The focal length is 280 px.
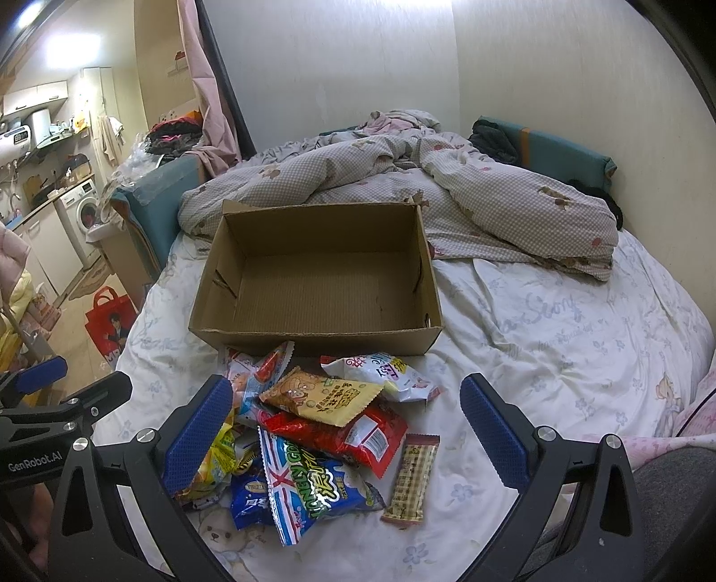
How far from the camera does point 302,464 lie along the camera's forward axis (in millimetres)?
191

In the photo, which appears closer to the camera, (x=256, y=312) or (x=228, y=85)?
(x=256, y=312)

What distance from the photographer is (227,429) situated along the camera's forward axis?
21.7 centimetres

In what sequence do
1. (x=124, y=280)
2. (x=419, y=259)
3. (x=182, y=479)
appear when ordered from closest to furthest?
(x=182, y=479)
(x=419, y=259)
(x=124, y=280)

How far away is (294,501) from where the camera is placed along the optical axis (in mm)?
168

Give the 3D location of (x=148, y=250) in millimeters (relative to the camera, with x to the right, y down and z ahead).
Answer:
(-504, -122, 563)

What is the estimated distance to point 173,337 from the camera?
395 mm

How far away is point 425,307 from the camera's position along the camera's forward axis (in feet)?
1.089

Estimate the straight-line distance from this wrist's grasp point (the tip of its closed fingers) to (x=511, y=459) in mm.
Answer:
84

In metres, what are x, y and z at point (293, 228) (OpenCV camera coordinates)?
(-0.078, -0.102, 0.392)

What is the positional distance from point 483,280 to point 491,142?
104.6cm

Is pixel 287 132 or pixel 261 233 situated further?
pixel 287 132

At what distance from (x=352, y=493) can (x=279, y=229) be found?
35.1cm

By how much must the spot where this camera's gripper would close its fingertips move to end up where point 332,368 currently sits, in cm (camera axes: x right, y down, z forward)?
(-1.5, 3.1, 13.1)

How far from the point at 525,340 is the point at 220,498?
1.353 feet

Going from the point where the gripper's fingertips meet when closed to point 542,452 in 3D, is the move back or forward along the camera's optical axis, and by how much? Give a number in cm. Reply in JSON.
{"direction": "back", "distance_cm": 7.6}

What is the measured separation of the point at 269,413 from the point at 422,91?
1902mm

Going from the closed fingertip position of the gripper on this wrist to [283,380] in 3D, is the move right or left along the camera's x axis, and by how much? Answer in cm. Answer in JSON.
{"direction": "left", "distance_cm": 6.5}

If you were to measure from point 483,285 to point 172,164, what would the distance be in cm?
90.1

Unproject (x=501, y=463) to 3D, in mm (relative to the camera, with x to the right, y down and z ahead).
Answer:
(50, 53, 66)

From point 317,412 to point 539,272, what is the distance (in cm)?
45.8

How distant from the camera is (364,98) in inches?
54.22

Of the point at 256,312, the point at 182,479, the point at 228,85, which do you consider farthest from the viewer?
the point at 228,85

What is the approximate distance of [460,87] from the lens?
131.0 centimetres

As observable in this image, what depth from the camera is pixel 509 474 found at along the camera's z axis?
60 millimetres

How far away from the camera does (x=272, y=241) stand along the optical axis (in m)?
0.417

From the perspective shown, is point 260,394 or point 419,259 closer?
point 260,394
